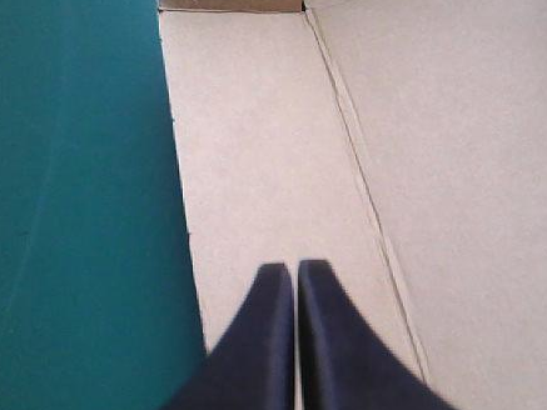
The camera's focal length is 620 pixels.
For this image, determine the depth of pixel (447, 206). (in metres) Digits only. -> 0.330
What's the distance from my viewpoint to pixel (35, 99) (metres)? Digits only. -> 0.398
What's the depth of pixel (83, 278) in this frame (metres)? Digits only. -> 0.340
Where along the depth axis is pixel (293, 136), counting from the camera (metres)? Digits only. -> 0.348
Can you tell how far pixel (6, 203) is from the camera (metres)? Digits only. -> 0.366
